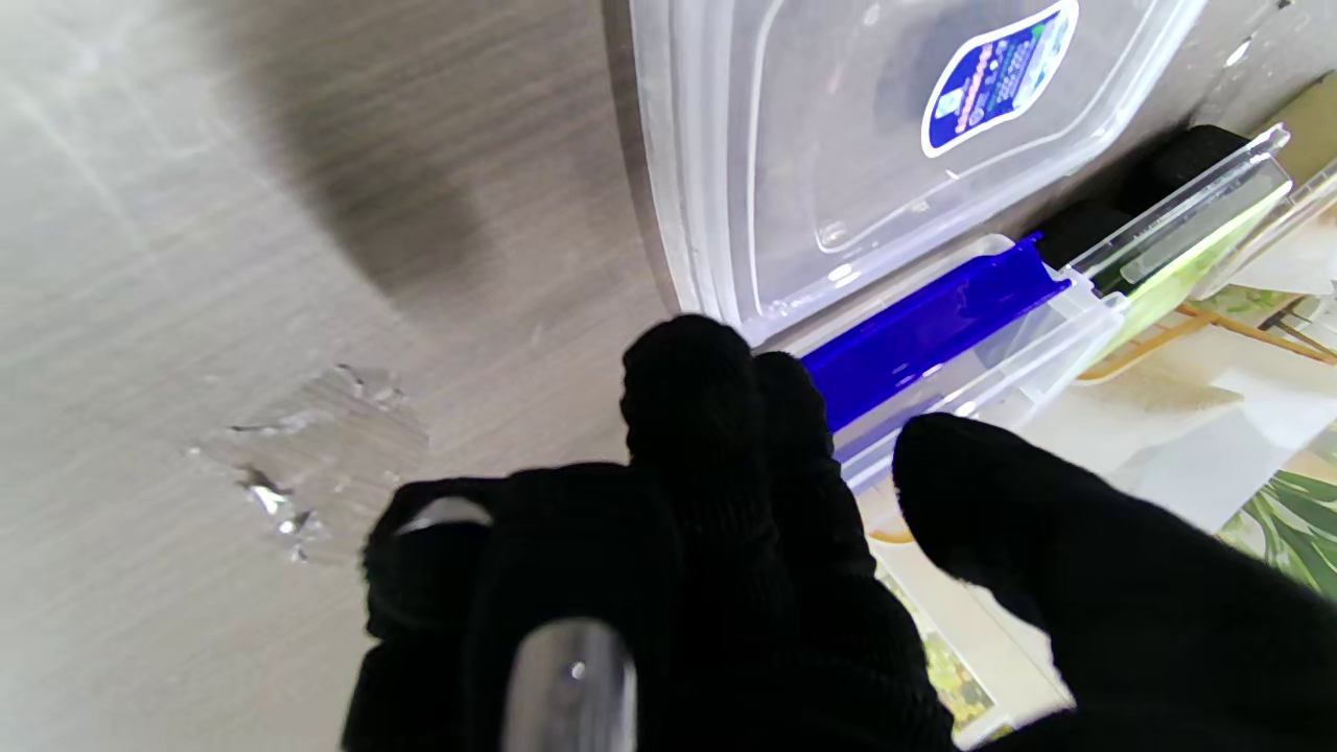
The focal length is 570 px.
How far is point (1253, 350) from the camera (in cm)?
59.5
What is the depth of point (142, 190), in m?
0.09
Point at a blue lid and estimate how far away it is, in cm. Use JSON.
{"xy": [995, 288], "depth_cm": 24.1}
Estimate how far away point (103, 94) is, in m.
0.08
